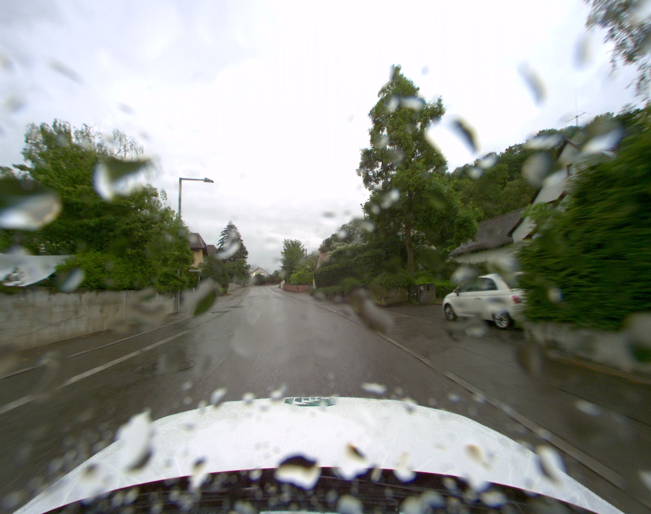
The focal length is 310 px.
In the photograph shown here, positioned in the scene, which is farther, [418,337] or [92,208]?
[92,208]

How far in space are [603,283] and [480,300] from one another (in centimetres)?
431

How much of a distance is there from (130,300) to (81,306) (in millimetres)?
2945

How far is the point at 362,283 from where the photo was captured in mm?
20765

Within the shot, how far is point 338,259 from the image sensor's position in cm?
3167

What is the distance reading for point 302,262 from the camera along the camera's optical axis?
213 ft

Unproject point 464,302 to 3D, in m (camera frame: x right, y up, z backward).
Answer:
(4.34, -1.45, -9.88)

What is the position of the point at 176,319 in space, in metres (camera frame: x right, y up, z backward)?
(-7.18, -3.00, -14.08)

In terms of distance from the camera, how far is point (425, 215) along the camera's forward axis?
1896 centimetres

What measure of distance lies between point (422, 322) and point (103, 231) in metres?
11.6

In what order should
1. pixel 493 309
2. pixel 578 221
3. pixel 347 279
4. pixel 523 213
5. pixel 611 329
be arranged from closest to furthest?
pixel 611 329 → pixel 578 221 → pixel 493 309 → pixel 523 213 → pixel 347 279

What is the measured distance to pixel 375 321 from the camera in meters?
10.6

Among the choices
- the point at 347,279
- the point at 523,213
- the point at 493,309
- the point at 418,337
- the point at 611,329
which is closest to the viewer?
the point at 611,329

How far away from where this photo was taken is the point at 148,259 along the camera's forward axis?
12453mm

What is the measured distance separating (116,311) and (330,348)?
8.76 meters

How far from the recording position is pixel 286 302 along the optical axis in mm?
24981

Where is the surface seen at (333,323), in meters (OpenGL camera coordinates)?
(0.25, -2.43, -11.08)

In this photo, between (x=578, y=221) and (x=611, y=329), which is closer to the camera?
(x=611, y=329)

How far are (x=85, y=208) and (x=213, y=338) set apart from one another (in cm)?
688

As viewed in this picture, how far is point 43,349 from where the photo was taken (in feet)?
23.9

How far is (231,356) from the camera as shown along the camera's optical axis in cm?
649

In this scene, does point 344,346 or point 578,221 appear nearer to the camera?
point 578,221

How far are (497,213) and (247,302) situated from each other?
94.8 ft
